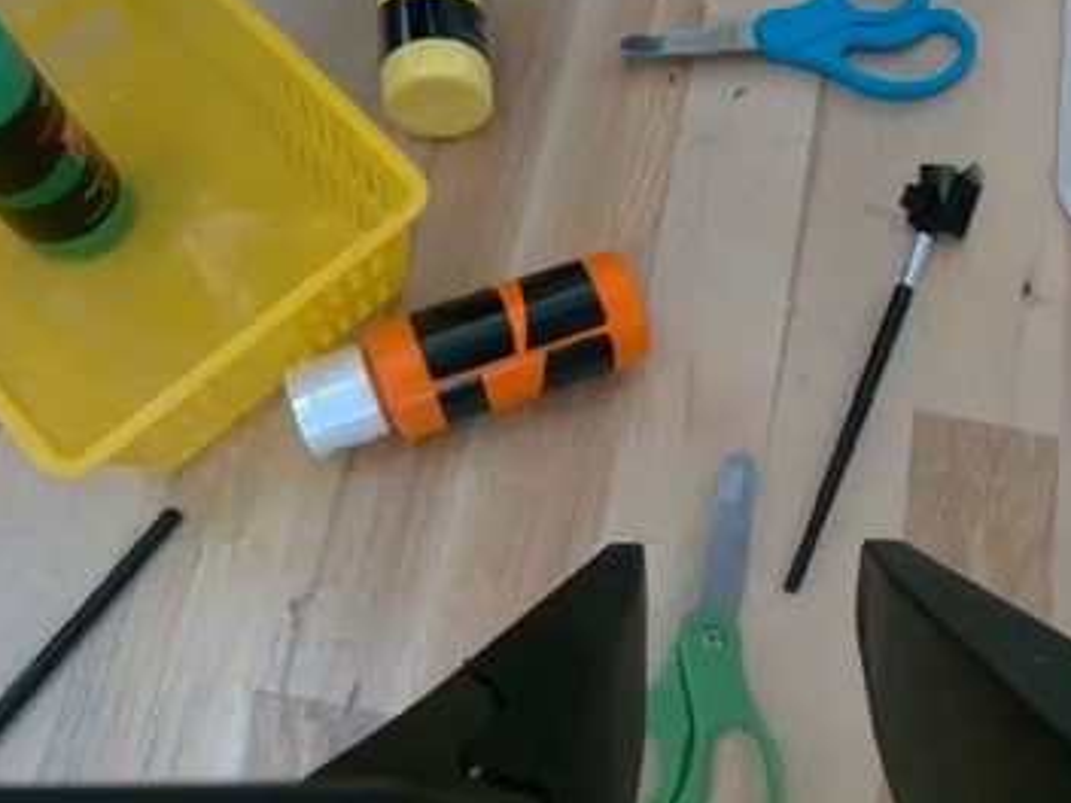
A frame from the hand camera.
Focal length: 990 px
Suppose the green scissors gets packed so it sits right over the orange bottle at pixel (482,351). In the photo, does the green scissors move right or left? Left.
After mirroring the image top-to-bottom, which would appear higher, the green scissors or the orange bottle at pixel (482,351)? The green scissors.
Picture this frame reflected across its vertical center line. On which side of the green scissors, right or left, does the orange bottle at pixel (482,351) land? Right.
